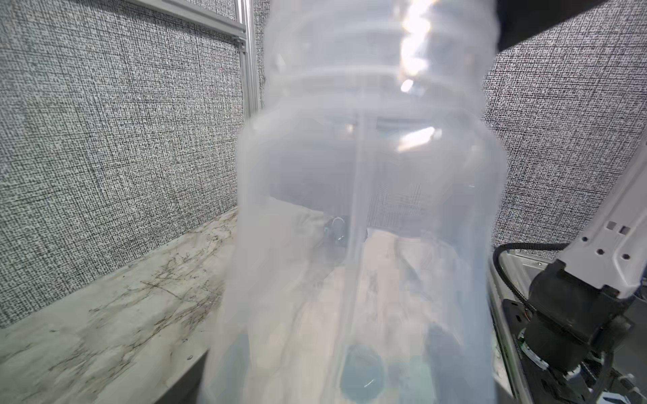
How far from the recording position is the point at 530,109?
1.617ft

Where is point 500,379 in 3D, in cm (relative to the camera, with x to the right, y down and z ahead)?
(23.3, 22.4, 31.0)

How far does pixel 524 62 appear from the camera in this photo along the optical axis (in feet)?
1.551

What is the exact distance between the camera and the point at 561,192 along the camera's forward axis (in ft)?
1.700

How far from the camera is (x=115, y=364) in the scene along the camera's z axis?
0.289 meters

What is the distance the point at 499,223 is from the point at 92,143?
0.903 meters

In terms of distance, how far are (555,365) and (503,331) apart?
68mm

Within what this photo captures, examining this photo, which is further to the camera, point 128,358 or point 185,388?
point 128,358

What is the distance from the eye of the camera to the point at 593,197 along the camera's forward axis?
49.7cm

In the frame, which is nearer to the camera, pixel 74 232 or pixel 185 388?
pixel 185 388

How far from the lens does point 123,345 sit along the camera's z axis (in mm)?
311

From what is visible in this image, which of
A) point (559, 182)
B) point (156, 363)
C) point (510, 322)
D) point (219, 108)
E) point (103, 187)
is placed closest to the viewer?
point (156, 363)

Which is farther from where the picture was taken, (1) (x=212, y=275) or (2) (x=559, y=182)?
(2) (x=559, y=182)

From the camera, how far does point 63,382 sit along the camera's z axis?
26.9cm

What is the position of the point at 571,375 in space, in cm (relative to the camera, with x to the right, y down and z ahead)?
(33.7, 22.2, 31.4)

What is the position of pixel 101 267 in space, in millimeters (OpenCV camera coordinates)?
(-447, 113, 440)

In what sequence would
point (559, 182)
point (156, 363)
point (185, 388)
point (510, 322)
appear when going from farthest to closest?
1. point (559, 182)
2. point (510, 322)
3. point (156, 363)
4. point (185, 388)

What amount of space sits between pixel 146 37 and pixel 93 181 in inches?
11.21

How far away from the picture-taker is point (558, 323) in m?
0.284

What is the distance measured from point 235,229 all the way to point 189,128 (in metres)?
0.268

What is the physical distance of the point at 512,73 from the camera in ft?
1.592

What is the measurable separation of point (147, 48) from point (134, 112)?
123mm

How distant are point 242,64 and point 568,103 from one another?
815 millimetres
